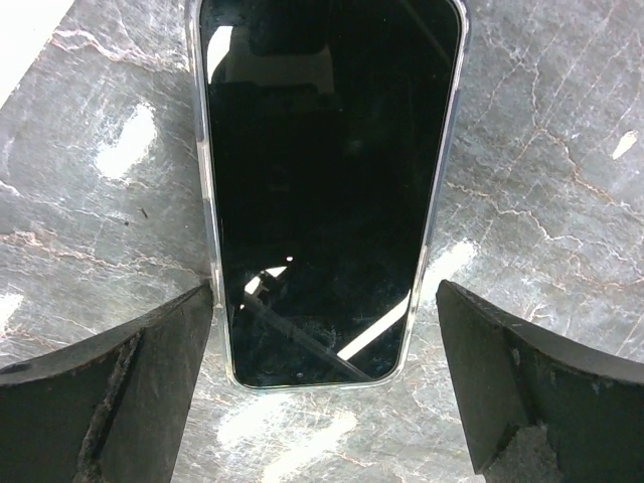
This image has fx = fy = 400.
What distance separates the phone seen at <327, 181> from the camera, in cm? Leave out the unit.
12.4
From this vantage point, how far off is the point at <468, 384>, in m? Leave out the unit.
0.117
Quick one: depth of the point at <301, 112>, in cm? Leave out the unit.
11.2
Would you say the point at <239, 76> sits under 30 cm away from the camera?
Yes
